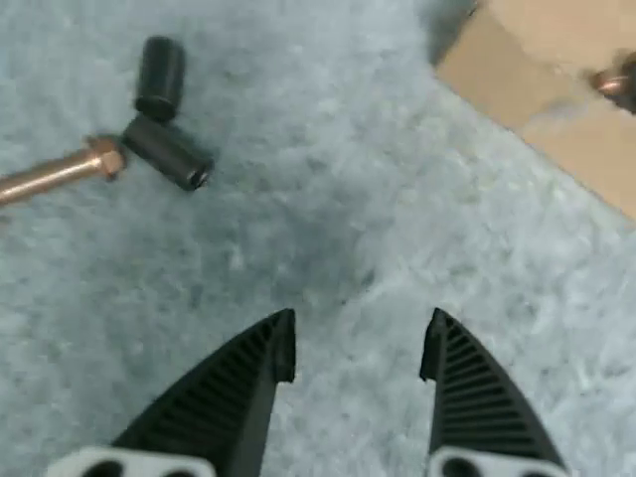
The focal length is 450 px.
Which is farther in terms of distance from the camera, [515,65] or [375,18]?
[375,18]

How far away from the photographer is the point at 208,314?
0.587 feet

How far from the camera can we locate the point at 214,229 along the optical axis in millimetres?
190

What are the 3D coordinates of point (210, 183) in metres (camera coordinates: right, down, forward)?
(-0.052, -0.024, 0.196)

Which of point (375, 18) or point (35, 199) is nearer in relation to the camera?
point (35, 199)

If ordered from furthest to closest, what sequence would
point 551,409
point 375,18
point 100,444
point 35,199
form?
1. point 375,18
2. point 551,409
3. point 35,199
4. point 100,444

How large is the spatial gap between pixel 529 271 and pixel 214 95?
172 millimetres

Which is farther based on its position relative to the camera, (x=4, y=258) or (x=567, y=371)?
(x=567, y=371)

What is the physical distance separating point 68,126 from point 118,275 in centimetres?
6.9

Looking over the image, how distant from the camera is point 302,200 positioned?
203 millimetres

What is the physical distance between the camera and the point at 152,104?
190 millimetres

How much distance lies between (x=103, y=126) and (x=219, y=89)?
0.174 feet

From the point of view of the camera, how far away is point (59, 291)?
17.0 cm

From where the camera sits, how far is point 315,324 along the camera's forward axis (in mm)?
187

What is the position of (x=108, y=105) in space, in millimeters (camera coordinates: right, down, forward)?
(-97, -58, 197)

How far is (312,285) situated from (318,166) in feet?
0.187

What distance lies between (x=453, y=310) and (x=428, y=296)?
13mm

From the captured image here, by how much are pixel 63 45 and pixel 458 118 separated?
192 mm

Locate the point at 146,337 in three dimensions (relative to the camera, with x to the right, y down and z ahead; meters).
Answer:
(-0.070, 0.038, 0.172)

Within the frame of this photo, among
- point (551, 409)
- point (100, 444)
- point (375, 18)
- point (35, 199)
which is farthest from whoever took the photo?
point (375, 18)

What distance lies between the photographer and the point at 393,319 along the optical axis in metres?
0.195

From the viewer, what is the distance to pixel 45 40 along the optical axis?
200 millimetres

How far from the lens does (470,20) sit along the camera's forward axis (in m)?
0.204
